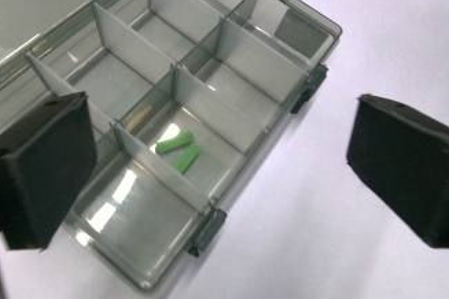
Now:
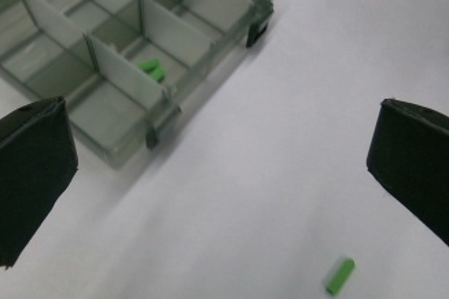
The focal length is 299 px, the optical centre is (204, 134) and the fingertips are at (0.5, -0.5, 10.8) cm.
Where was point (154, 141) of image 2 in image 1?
[196, 253]
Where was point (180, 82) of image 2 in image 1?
[228, 188]
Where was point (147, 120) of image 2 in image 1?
[191, 239]
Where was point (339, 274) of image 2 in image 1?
out of view
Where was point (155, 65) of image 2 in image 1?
[189, 140]
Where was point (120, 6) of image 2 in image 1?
[156, 75]
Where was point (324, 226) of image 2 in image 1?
out of view
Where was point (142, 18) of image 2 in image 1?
[174, 82]
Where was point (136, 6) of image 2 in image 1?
[170, 75]
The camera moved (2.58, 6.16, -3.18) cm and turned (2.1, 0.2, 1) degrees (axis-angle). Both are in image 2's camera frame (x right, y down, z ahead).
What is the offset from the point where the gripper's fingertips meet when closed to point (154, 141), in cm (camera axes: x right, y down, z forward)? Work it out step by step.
Same point in image 1: (196, 253)
Lens distortion: small
With the camera's turn undone = (196, 253) rotated by (-2.1, -0.2, -1) degrees = (197, 266)
Disparity in y = 266 - 141 = 125 px
Pixels from centre = 266 - 134 = 132 px
Depth = (focal length * move down - pixels from centre * move ahead) / disparity = (299 * 6.16 - 132 * (-3.18)) / 125 = (1841.84 - (-419.76)) / 125 = 2261.6 / 125 = 18.1 cm
Right of the camera = (x - centre x) * depth / focal length = (154 - 204) * 18.1 / 299 = -3.0 cm
Down from the camera = (y - centre y) * depth / focal length = (141 - 134) * 18.1 / 299 = 0.4 cm
From the fingertips = (right, down, depth) - fingertips = (-3.0, 0.4, 18.1) - (0.5, -0.5, 10.8) = (-3.5, 0.9, 7.3) cm
Is that point where the fingertips would close? no
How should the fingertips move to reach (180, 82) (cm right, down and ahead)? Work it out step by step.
Same point in image 1: (228, 188)
Lens distortion: small
With the camera's turn undone = (228, 188) rotated by (-2.1, -0.2, -1) degrees = (228, 199)
Disparity in y = 199 - 82 = 117 px
Pixels from centre = 199 - 134 = 65 px
Depth = (focal length * move down - pixels from centre * move ahead) / disparity = (299 * 6.16 - 65 * (-3.18)) / 117 = (1841.84 - (-206.7)) / 117 = 2048.54 / 117 = 17.5 cm
Right of the camera = (x - centre x) * depth / focal length = (180 - 204) * 17.5 / 299 = -1.4 cm
Down from the camera = (y - centre y) * depth / focal length = (82 - 134) * 17.5 / 299 = -3.0 cm
From the fingertips = (right, down, depth) - fingertips = (-1.4, -3.0, 17.5) - (0.5, -0.5, 10.8) = (-1.9, -2.5, 6.7) cm
Is that point where the fingertips would close? no
